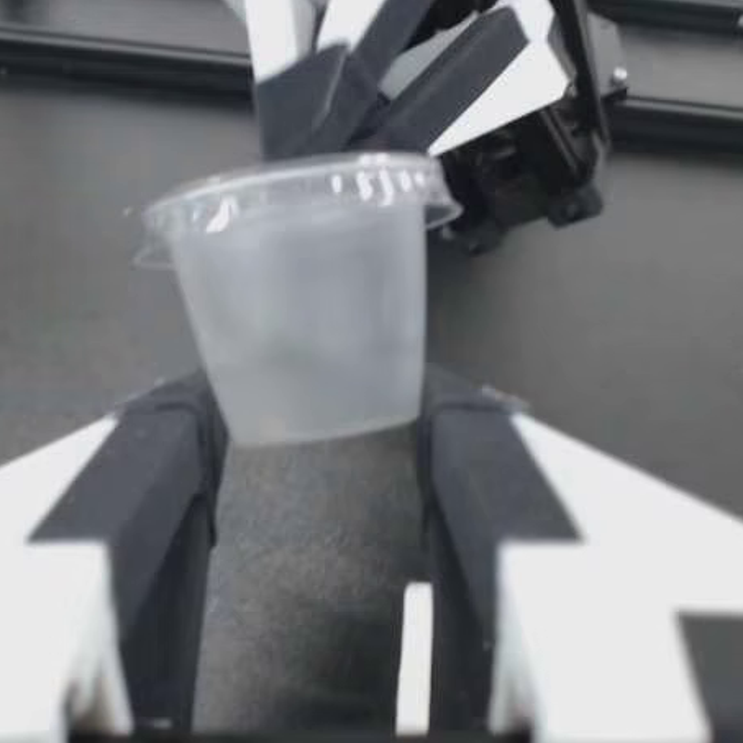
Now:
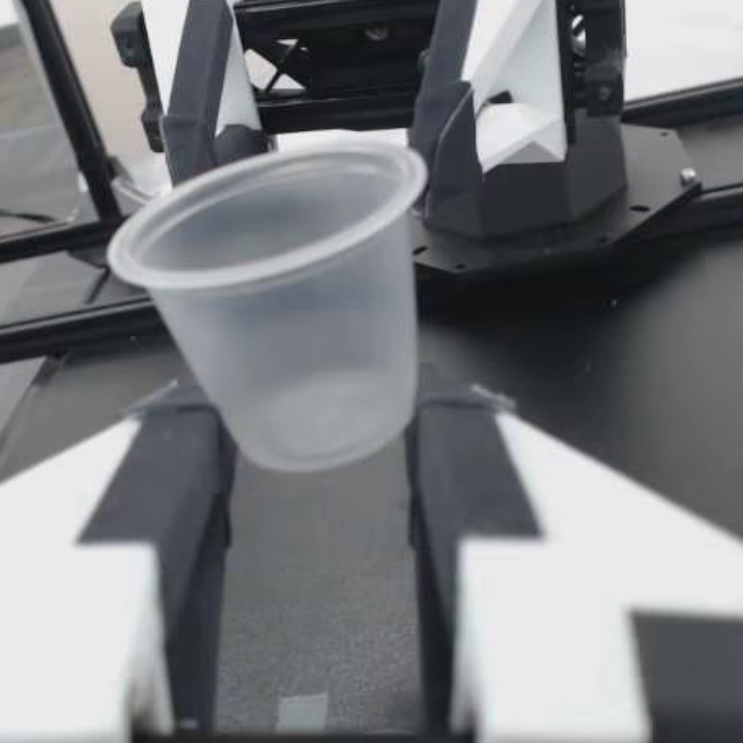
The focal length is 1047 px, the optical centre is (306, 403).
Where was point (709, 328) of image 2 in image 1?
[599, 236]
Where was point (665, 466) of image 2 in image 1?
[529, 360]
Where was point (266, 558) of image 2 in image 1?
[111, 349]
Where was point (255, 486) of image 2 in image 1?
[112, 270]
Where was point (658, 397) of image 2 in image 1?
[537, 290]
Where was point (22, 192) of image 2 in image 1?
out of view
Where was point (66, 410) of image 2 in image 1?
out of view
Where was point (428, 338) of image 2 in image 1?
hidden
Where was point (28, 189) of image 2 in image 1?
out of view
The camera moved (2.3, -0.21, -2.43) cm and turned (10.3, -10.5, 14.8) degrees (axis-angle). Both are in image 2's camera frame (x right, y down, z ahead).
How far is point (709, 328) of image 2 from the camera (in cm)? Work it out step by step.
In image 1: (599, 236)
Lens distortion: small
Corrected for the turn = (599, 236) rotated by (-10.3, 10.5, -14.8) degrees = (778, 321)
Disparity in x = 778 − 709 = 69 px
Pixels from centre = 778 − 306 = 472 px
Depth = (focal length × move right − pixels from centre × move ahead) / disparity = (1047 × 2.3 − 472 × (-2.43)) / 69 = (2408.1 − (-1146.96)) / 69 = 3555.06 / 69 = 51.5 cm
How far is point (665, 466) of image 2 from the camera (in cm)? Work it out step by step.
In image 1: (529, 360)
Lens distortion: small
Corrected for the turn = (529, 360) rotated by (-10.3, 10.5, -14.8) degrees = (745, 465)
Disparity in x = 745 − 665 = 80 px
Pixels from centre = 745 − 306 = 439 px
Depth = (focal length × move right − pixels from centre × move ahead) / disparity = (1047 × 2.3 − 439 × (-2.43)) / 80 = (2408.1 − (-1066.77)) / 80 = 3474.87 / 80 = 43.4 cm
